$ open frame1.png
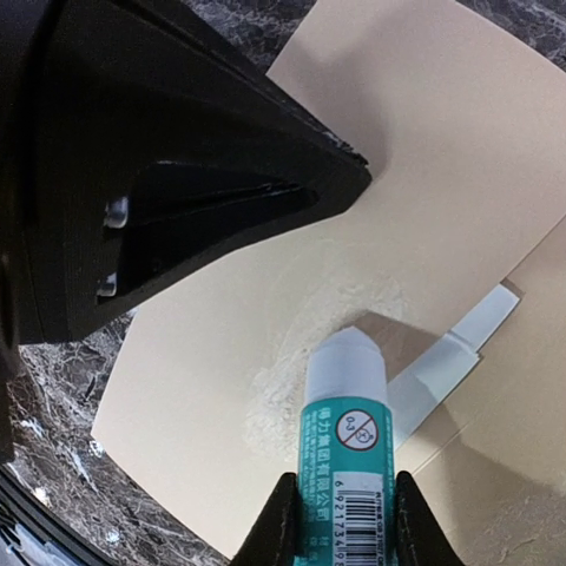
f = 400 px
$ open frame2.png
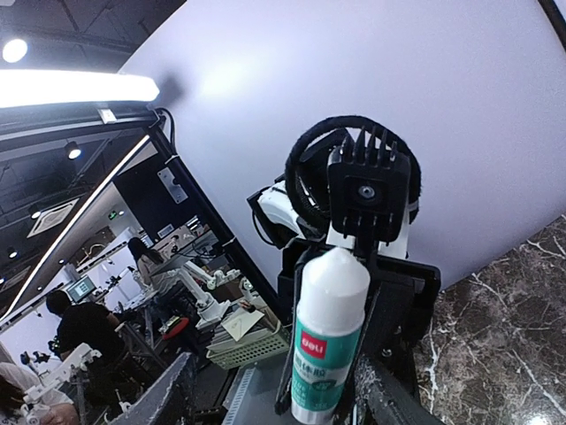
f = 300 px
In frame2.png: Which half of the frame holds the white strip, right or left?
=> Left
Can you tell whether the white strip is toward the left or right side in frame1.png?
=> Right
